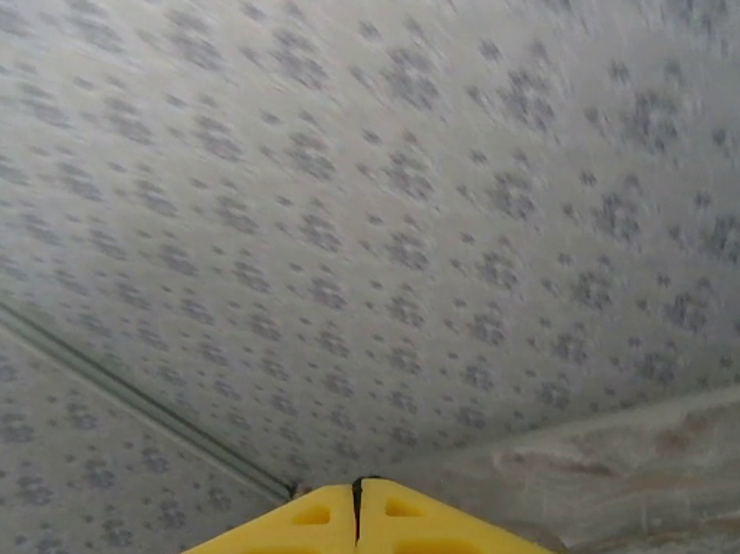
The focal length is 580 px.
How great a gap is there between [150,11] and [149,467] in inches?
26.28

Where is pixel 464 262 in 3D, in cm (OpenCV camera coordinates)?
(8.8, -1.4, 55.0)

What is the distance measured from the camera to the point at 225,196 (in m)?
0.559

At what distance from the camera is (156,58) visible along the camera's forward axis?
46.8 cm

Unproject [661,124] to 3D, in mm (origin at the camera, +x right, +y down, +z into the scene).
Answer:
(206, -108, 418)

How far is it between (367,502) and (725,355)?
23.12 inches

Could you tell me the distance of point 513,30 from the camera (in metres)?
0.396

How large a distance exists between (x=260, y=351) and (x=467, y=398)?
0.867ft

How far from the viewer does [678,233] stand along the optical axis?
1.567 ft

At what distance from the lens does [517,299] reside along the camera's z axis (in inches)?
22.40

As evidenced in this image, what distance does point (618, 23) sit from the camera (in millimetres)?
379

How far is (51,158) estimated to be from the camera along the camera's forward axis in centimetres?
57.3

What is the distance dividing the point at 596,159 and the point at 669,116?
56mm

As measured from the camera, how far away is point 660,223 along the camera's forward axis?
475mm

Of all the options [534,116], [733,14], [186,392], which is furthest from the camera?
[186,392]

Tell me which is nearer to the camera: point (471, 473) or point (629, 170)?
point (629, 170)

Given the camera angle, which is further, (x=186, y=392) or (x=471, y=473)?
(x=186, y=392)

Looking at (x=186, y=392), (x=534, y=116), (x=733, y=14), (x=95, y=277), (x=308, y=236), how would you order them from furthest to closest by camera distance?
(x=186, y=392) → (x=95, y=277) → (x=308, y=236) → (x=534, y=116) → (x=733, y=14)

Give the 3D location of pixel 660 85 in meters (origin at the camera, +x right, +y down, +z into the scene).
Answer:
(0.196, -0.129, 0.399)

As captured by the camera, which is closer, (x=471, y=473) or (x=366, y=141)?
(x=366, y=141)

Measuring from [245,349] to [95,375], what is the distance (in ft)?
0.882

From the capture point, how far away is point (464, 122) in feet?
1.478

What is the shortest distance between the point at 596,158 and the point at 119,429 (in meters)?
0.749
